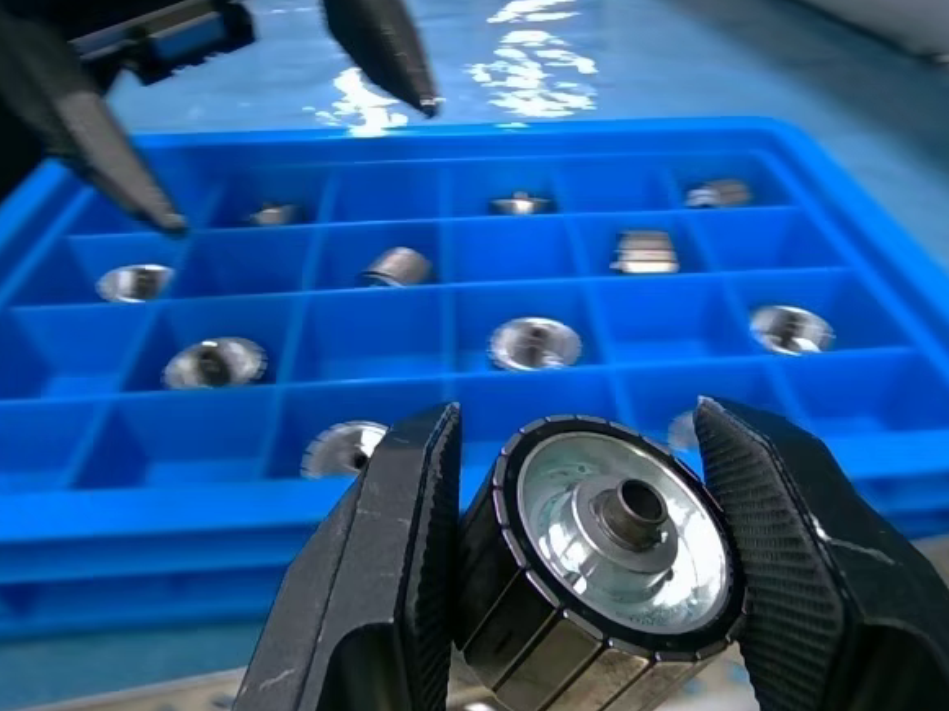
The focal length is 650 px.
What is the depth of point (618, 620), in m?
0.070
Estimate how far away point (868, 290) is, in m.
0.241
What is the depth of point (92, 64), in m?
0.156
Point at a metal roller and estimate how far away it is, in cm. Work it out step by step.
Position in the image: (603, 584)
Edge pixels: (469, 510), (716, 655)
Apparent size = √((716 - 469)² + (655 - 510)²) = 286 px
Actual size ≈ 3.3 cm
Distance from the camera = focal length · actual size / apparent size = 650 · 3.3 / 286 = 7.5 cm
